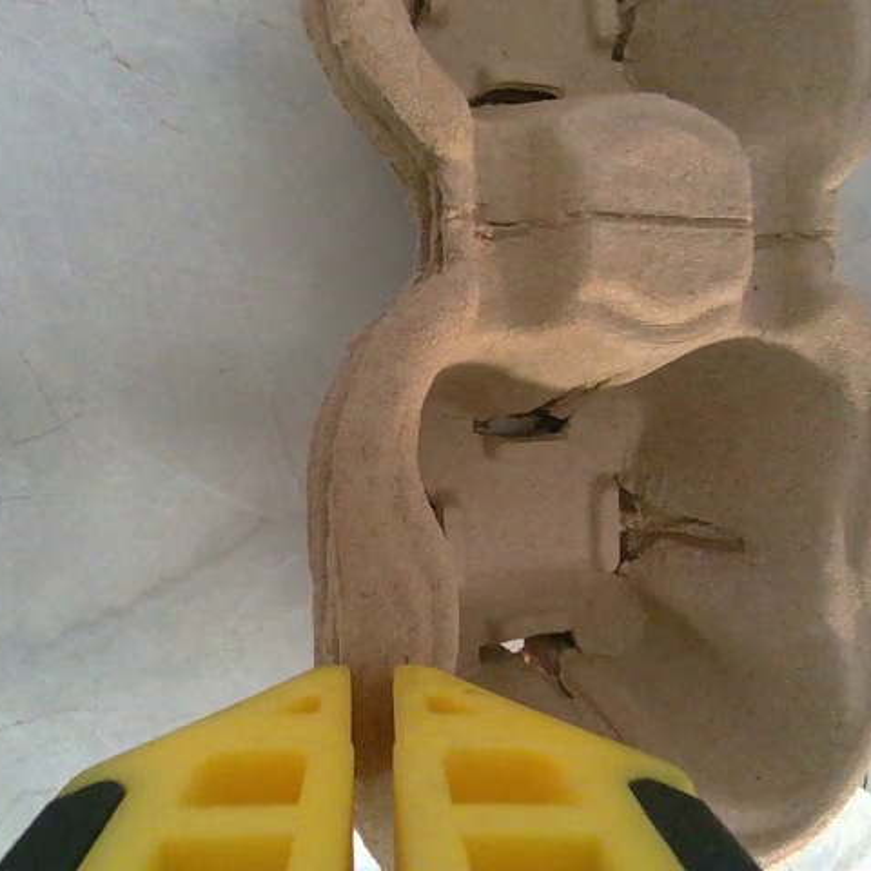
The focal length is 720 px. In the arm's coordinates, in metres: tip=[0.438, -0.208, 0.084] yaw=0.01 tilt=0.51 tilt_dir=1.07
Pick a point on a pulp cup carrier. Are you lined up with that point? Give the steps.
Pulp cup carrier: at (614, 456)
Going straight down, the gripper lands at: (296, 601)
Error right in the image ≈ 0.067 m
Error up in the image ≈ 0.030 m
Image right, in the arm's axes = (cos(yaw), sin(yaw)) = (cos(0.01), sin(0.01)) = (1.000, 0.010)
Image up, in the arm's axes = (-sin(yaw), cos(yaw)) = (-0.010, 1.000)
Move = error right × image right + error up × image up = 0.067 × (1.000, 0.010) + 0.030 × (-0.010, 1.000) = (0.067, 0.031) m
Goal = tip + move = (0.438, -0.208) + (0.067, 0.031) = (0.505, -0.177) m
Length of the move = √(0.067² + 0.031²) = 0.074 m
Lined up (within 0.02 m)? 0.074 ≥ 0.02, so no
